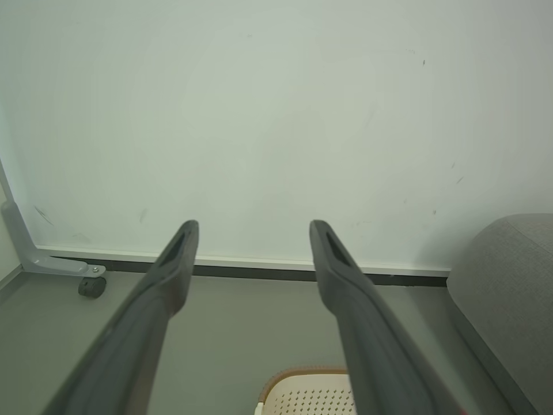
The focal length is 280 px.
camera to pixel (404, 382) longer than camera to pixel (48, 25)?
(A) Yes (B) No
(B)

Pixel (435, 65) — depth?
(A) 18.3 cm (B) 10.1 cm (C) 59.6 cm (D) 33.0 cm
(C)

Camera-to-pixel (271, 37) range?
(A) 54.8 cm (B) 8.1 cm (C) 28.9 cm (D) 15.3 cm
(A)

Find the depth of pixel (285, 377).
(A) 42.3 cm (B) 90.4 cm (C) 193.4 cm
(A)

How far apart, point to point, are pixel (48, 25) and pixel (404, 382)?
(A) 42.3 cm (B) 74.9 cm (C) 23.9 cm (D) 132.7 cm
(B)

